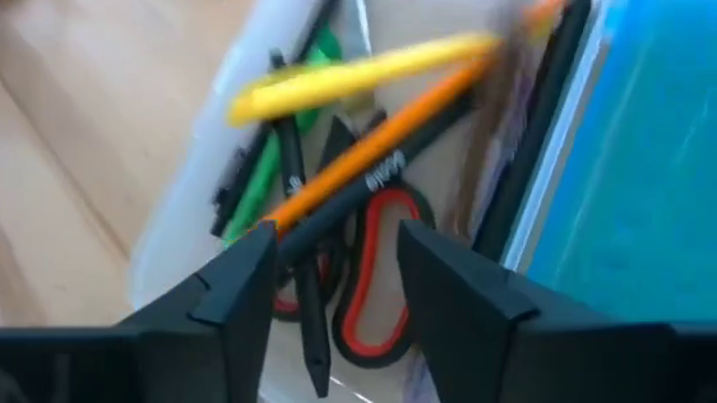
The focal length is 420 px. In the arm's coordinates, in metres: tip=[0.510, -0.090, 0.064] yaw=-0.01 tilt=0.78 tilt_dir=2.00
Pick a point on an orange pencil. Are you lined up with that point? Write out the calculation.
Orange pencil: at (394, 129)
Going straight down, the gripper lands at: (397, 267)
Error right in the image ≈ 0.008 m
Error up in the image ≈ 0.049 m
Image right, in the arm's axes = (cos(yaw), sin(yaw)) = (cos(-0.01), sin(-0.01)) = (1.000, -0.010)
Image up, in the arm's axes = (-sin(yaw), cos(yaw)) = (0.010, 1.000)
Move = error right × image right + error up × image up = 0.008 × (1.000, -0.010) + 0.049 × (0.010, 1.000) = (0.008, 0.049) m
Goal = tip + move = (0.510, -0.090) + (0.008, 0.049) = (0.518, -0.041) m
Distance to move = √(0.008² + 0.049²) = 0.050 m
Lined up (within 0.02 m)? 0.050 ≥ 0.02, so no
